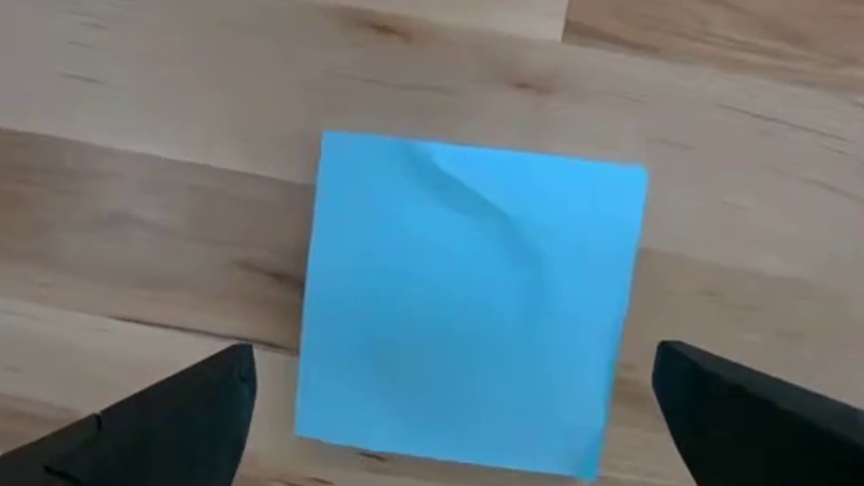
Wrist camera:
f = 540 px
1. Check whether the width of the light blue square notepad at (476, 238) is under 6cm. Answer yes or no.
No
2. From where this photo was taken, how far away is the light blue square notepad at (476, 238)?
Roughly 12.6cm
